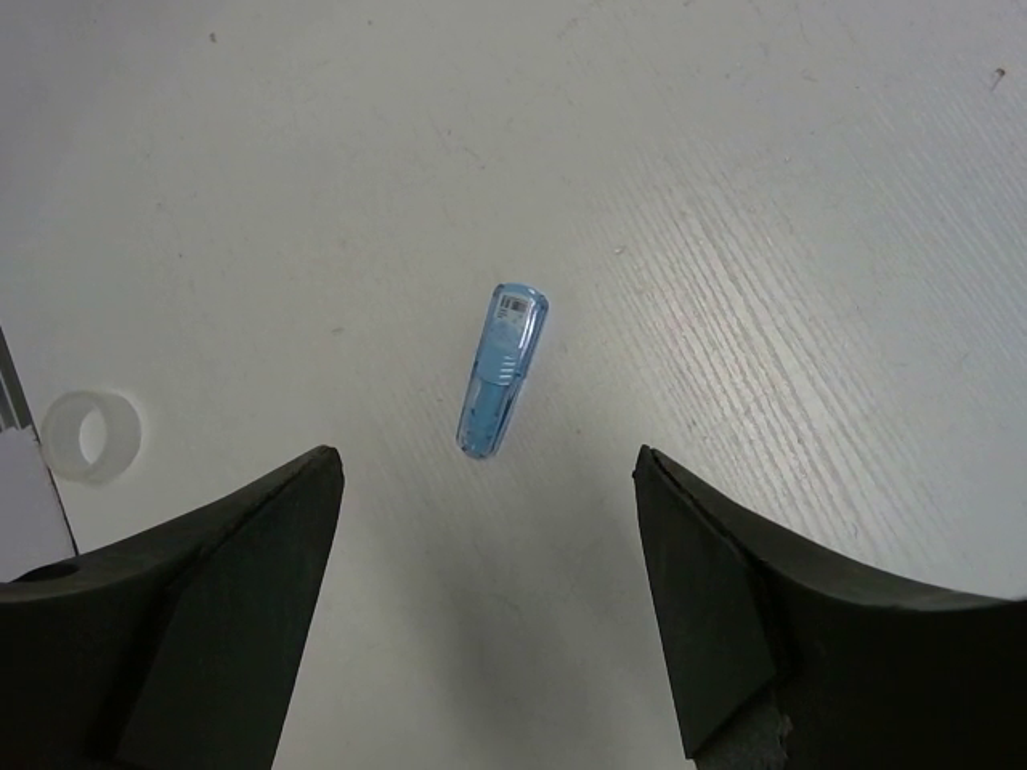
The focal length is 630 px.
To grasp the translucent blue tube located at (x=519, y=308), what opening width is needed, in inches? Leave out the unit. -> 1.0
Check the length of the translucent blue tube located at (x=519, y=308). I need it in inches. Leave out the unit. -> 3.4
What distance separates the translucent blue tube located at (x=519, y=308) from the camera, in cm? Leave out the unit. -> 30.0
